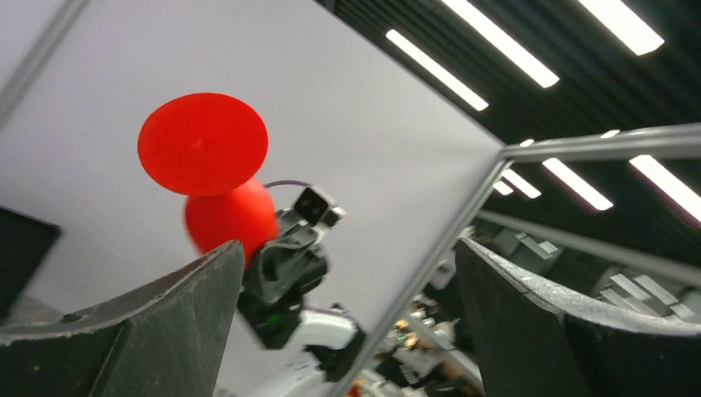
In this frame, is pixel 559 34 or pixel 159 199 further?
pixel 559 34

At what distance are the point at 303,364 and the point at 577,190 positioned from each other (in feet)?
12.029

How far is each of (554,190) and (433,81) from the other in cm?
195.8

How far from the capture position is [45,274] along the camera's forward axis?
0.832m

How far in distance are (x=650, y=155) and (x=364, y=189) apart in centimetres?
56.5

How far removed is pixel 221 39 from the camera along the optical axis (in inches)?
32.80

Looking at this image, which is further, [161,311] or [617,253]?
[617,253]

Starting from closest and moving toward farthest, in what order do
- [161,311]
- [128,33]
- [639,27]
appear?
[161,311]
[128,33]
[639,27]

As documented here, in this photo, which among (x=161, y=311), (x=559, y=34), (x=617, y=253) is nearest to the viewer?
(x=161, y=311)

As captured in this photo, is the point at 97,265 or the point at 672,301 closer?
the point at 97,265

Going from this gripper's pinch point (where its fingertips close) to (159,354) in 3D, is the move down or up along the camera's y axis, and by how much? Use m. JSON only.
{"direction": "down", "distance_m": 0.017}

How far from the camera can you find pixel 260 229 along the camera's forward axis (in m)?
0.329

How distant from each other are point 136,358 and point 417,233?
0.879m

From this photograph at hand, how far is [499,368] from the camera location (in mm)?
103

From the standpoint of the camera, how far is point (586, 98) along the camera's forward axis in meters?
2.312

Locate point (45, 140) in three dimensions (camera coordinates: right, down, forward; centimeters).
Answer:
(-71.0, -13.6, 81.0)

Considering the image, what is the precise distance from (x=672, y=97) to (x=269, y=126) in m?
2.186

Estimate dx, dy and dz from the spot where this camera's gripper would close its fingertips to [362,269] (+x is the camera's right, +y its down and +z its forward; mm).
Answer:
(18, 159, 768)

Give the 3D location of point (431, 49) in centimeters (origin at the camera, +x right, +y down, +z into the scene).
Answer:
(63.7, -127.8, 302.6)

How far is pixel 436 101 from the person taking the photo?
2.958 feet

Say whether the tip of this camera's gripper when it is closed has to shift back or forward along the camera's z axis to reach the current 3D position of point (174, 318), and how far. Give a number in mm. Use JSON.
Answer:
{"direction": "back", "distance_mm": 61}

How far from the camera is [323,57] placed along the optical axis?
862 millimetres

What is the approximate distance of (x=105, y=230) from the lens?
0.840 meters

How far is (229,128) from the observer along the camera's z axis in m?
0.252

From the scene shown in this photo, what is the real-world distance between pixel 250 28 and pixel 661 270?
163.79 inches

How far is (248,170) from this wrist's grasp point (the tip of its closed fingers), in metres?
0.135

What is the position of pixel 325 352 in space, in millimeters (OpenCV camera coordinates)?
(-59, 293, 683)
